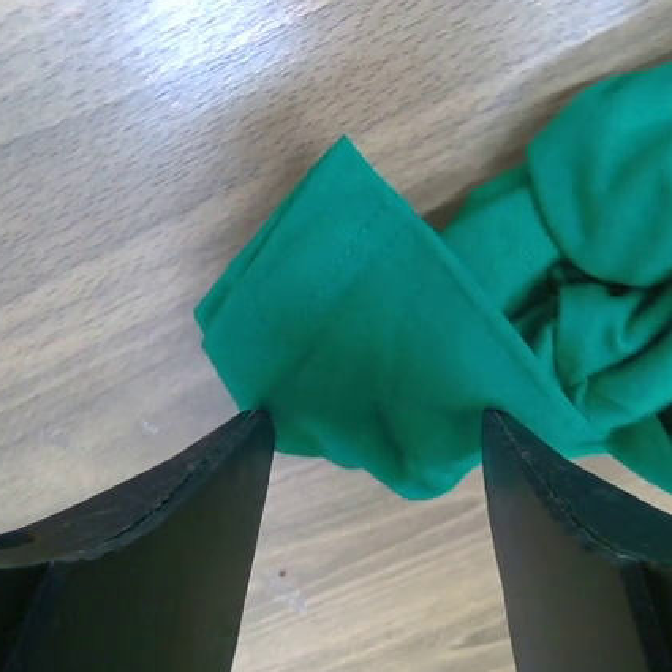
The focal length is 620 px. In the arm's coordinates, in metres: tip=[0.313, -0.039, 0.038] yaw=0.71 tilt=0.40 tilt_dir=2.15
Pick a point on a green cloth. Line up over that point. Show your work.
Green cloth: pixel (671, 291)
Going straight down, the gripper lands at: (375, 422)
Offset right in the picture ≈ 0.066 m
Offset up in the picture ≈ 0.033 m
Picture right, in the arm's axes = (cos(yaw), sin(yaw)) = (cos(0.71), sin(0.71)) = (0.758, 0.652)
Picture up, in the arm's axes = (-sin(yaw), cos(yaw)) = (-0.652, 0.758)
Move = offset right × picture right + offset up × picture up = 0.066 × (0.758, 0.652) + 0.033 × (-0.652, 0.758) = (0.029, 0.068) m
Target = tip + move = (0.313, -0.039) + (0.029, 0.068) = (0.342, 0.029) m
Distance to move = √(0.029² + 0.068²) = 0.074 m
Lined up to begin with (within 0.02 m)? 0.074 ≥ 0.02, so no
